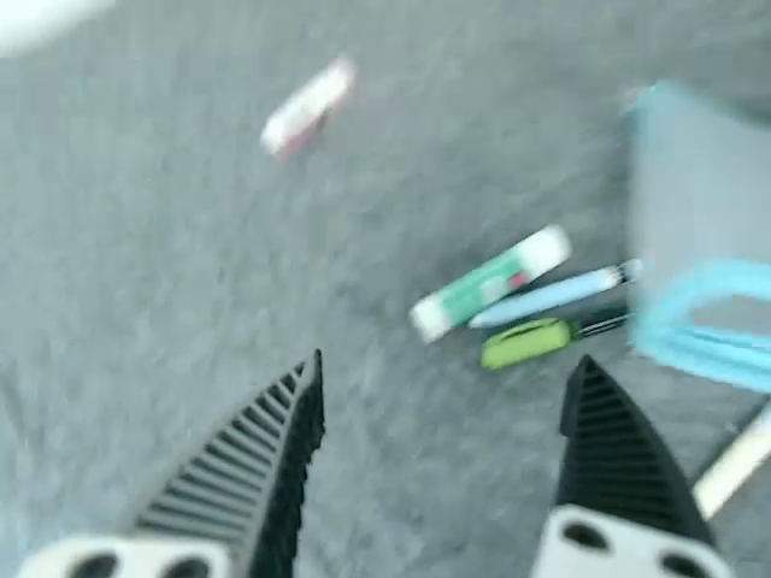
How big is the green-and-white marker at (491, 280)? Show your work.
Actual size ≈ 8.7 cm
Opposite edges: (416, 327), (565, 235)
Apparent size = √((565 − 416)² + (327 − 235)²) = 175 px
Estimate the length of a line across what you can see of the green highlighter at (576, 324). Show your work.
Actual size ≈ 7.1 cm
Opposite edges: (482, 355), (627, 308)
Apparent size = √((627 − 482)² + (355 − 308)²) = 152 px
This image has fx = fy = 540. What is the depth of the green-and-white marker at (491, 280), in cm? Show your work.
Depth = focal length × actual size ÷ apparent size = 540 × 8.7 ÷ 175 = 26.8 cm
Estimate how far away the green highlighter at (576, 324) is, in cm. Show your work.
Depth = focal length × actual size ÷ apparent size = 540 × 7.1 ÷ 152 = 25.2 cm
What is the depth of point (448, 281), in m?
0.277
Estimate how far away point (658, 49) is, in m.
0.280
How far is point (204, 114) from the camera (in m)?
0.325
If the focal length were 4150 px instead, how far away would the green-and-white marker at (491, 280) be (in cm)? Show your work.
Depth = focal length × actual size ÷ apparent size = 4150 × 8.7 ÷ 175 = 206.3 cm
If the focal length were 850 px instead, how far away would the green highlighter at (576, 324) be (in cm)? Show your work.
Depth = focal length × actual size ÷ apparent size = 850 × 7.1 ÷ 152 = 39.7 cm
